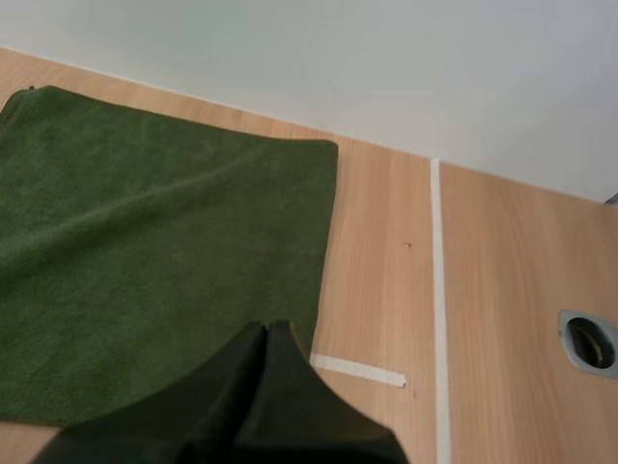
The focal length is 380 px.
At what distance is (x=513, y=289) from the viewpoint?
0.42 metres

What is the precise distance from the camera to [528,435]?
0.34 metres

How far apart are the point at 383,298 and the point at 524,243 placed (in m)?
0.21

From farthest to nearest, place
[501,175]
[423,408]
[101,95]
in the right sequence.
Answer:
1. [501,175]
2. [101,95]
3. [423,408]

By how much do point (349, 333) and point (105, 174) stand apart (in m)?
0.30

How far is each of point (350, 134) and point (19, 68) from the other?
42.6 centimetres

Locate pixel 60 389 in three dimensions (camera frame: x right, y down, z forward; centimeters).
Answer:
(-19.5, 11.9, 28.6)

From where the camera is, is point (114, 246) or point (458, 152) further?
point (458, 152)

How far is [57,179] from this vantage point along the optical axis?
382 millimetres

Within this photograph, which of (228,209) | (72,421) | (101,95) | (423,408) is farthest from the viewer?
(101,95)

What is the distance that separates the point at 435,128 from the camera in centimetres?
47.4

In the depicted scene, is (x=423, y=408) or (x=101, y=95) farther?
(x=101, y=95)

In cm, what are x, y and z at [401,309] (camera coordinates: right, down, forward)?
(9.0, 7.6, 38.1)

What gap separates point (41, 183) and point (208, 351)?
0.811ft

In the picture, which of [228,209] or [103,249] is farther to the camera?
[228,209]

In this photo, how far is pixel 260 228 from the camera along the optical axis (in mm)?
399

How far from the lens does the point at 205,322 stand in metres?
0.33

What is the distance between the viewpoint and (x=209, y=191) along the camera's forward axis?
16.17 inches

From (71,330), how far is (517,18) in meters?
0.49

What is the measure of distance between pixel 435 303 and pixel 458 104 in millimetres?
236

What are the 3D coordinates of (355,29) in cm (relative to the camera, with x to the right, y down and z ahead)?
(4.5, -21.6, 39.1)

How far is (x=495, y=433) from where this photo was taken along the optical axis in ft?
1.09

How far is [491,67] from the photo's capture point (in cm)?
39.9
